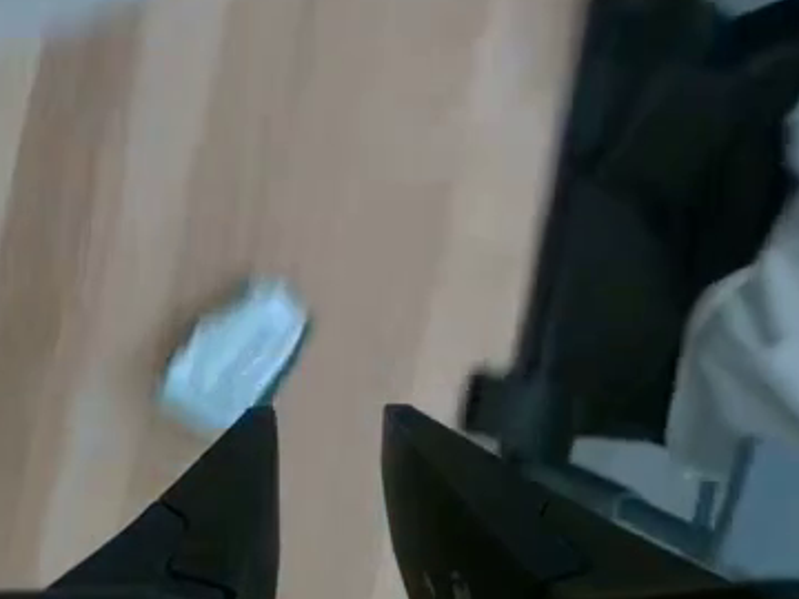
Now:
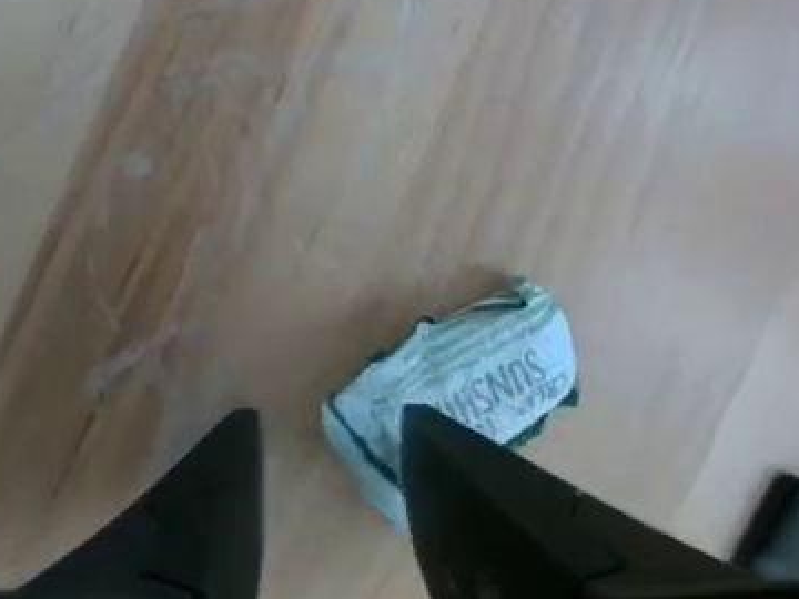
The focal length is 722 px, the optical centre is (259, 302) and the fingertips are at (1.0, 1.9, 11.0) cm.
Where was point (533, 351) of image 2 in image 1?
[271, 321]
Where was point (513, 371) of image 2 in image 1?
[258, 329]
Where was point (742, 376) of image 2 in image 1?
[424, 311]
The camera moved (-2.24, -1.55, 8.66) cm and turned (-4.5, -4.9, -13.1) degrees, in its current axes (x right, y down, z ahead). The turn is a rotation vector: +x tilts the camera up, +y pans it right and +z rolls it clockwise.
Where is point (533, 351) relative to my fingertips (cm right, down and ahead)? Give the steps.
In image 1: (271, 321)
Lens distortion: small
Corrected for the turn = (271, 321) rotated by (4.5, 4.9, 13.1) degrees = (334, 274)
Disparity in x = 334 - 533 = -199 px
Pixels from centre = 334 - 259 = 75 px
Depth = (focal length · move right - pixels from centre · move ahead) / disparity = (722 · (-2.24) - 75 · 8.66) / (-199) = (-1617.28 - 649.5) / (-199) = -2266.78 / (-199) = 11.4 cm
Right of the camera = (x - centre x) · depth / focal length = (533 - 259) · 11.4 / 722 = 4.3 cm
Down from the camera = (y - centre y) · depth / focal length = (351 - 302) · 11.4 / 722 = 0.8 cm
Offset = (right, down, depth) - fingertips = (4.3, 0.8, 11.4) - (1.0, 1.9, 11.0) = (3.3, -1.1, 0.4) cm
Is that point where the fingertips would close? maybe
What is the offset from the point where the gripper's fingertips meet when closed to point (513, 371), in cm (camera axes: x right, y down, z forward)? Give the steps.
In image 1: (258, 329)
Lens distortion: small
Corrected for the turn = (258, 329) rotated by (4.5, 4.9, 13.1) degrees = (320, 279)
Disparity in x = 320 - 513 = -193 px
Pixels from centre = 320 - 259 = 61 px
Depth = (focal length · move right - pixels from centre · move ahead) / disparity = (722 · (-2.24) - 61 · 8.66) / (-193) = (-1617.28 - 528.26) / (-193) = -2145.54 / (-193) = 11.1 cm
Right of the camera = (x - centre x) · depth / focal length = (513 - 259) · 11.1 / 722 = 3.9 cm
Down from the camera = (y - centre y) · depth / focal length = (371 - 302) · 11.1 / 722 = 1.1 cm
Offset = (right, down, depth) - fingertips = (3.9, 1.1, 11.1) - (1.0, 1.9, 11.0) = (2.9, -0.8, 0.1) cm
Is that point where the fingertips would close? maybe
